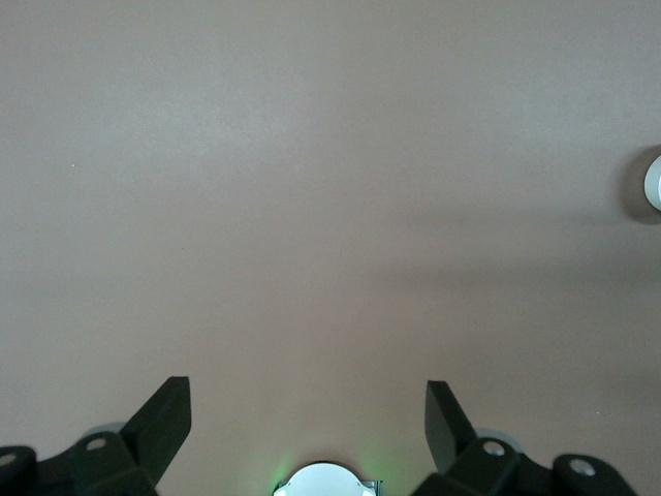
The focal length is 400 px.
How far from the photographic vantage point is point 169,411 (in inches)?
5.22

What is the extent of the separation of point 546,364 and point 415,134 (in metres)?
0.439

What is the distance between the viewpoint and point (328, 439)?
704mm

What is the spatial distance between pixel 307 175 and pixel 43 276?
0.464 meters

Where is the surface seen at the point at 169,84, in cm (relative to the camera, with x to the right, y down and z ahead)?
(-24.2, -24.8, 58.7)

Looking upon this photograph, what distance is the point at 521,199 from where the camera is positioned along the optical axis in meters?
0.615

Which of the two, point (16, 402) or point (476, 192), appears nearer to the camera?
point (476, 192)

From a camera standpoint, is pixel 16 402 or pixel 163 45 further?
pixel 16 402

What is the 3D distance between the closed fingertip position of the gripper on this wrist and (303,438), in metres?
0.603

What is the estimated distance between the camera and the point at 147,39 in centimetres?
57.5

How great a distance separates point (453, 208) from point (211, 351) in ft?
1.511

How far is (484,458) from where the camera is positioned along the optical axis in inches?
3.97

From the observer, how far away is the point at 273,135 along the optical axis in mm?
600

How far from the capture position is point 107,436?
0.109 m

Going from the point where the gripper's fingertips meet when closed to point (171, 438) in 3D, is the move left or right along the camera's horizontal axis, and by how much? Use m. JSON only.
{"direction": "left", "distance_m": 0.045}

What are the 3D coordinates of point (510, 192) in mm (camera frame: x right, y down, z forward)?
(272, -92, 612)

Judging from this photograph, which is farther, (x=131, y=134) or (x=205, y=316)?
(x=205, y=316)

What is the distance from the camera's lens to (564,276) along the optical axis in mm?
637

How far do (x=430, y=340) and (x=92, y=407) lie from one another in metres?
0.599

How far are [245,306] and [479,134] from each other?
17.81 inches

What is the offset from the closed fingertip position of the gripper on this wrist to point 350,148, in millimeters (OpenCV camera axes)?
(36, -219, 438)

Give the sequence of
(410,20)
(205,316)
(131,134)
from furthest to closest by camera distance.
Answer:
(205,316) > (131,134) > (410,20)

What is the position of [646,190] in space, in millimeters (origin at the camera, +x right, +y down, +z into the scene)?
(473, -94, 600)

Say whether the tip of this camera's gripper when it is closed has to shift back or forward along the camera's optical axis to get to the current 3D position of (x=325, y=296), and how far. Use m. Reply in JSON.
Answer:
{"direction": "forward", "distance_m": 0.485}

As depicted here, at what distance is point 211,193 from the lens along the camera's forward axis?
2.031 feet

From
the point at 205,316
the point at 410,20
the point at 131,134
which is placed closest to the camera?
the point at 410,20

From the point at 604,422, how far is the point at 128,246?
33.66 inches
